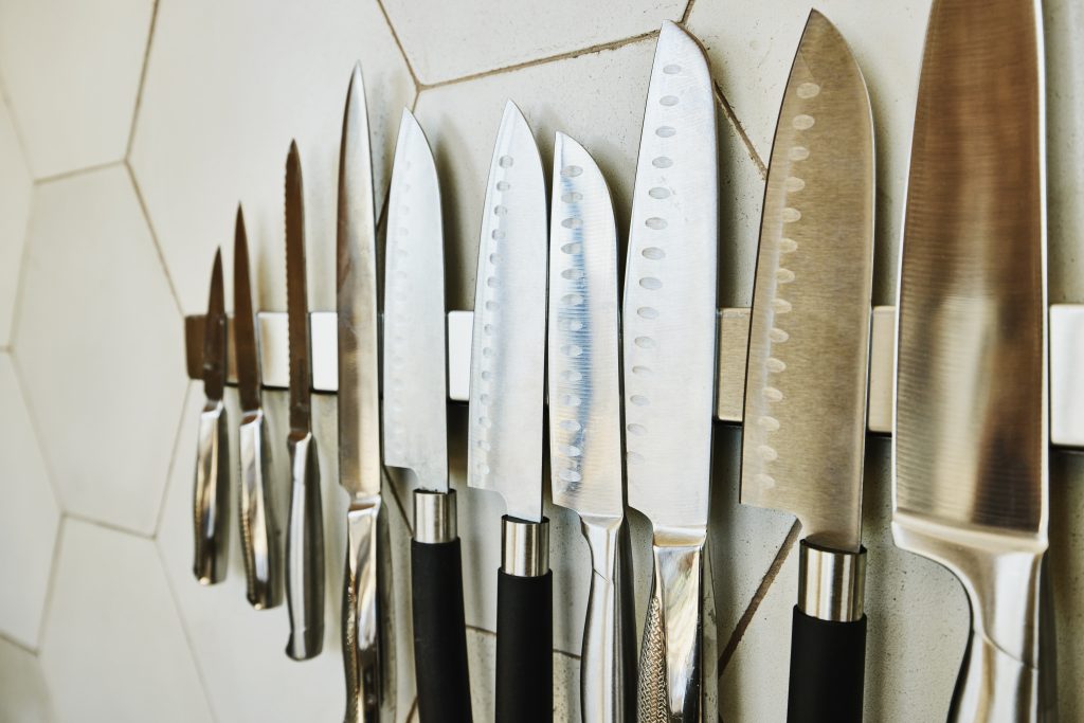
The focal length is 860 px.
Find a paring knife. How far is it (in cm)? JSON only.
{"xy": [300, 437], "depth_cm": 38.3}
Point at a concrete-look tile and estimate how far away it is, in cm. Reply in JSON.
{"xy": [98, 348], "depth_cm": 52.8}
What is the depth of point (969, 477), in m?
0.246
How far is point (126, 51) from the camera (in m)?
0.493
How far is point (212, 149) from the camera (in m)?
0.457
